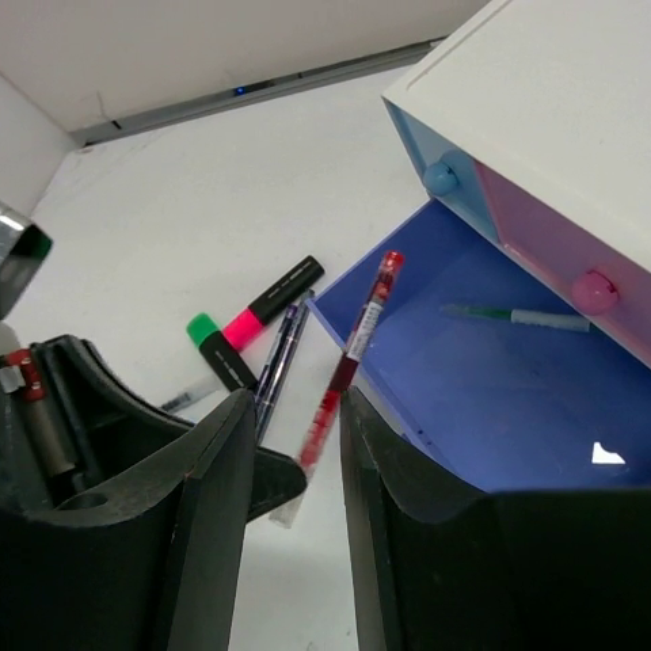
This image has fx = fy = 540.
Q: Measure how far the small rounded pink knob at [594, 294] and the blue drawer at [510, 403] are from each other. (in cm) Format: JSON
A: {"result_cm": 13.2}
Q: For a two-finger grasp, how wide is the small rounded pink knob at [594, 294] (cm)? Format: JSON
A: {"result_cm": 1.8}
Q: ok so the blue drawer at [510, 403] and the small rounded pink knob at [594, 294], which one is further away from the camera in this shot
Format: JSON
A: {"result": "blue drawer"}
